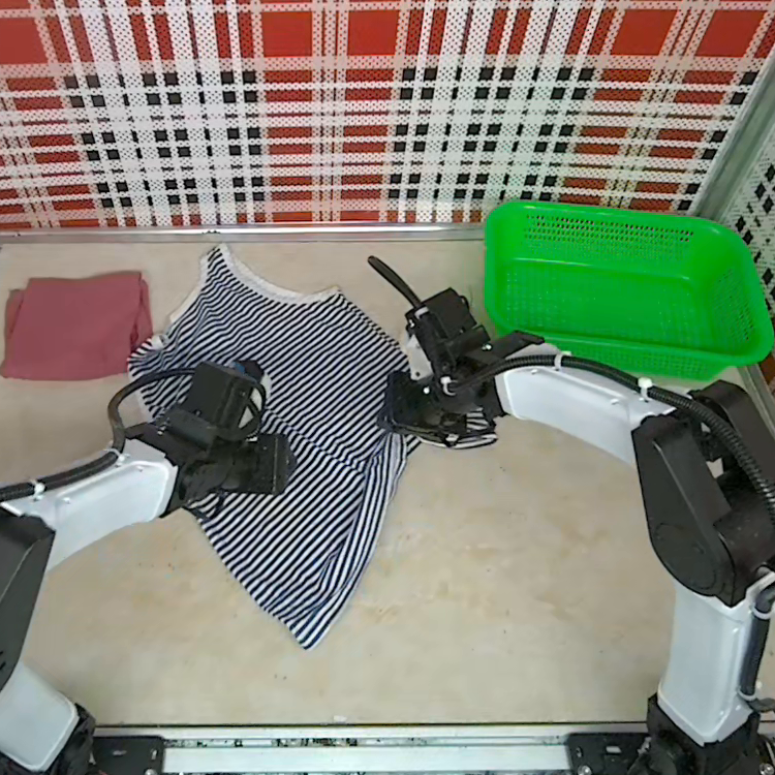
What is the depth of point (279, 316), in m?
1.120
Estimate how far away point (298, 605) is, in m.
0.841
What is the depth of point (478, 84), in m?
1.082
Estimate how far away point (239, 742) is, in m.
0.781
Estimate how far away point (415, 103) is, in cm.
111.4
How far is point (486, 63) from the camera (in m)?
1.054
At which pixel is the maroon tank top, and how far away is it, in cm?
(99, 324), 109.1 cm
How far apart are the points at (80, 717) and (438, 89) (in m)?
0.886
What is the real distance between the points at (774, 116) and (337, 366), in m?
0.703
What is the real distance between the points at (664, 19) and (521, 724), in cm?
87.5
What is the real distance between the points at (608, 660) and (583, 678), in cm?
3.4
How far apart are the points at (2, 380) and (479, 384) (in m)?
0.663
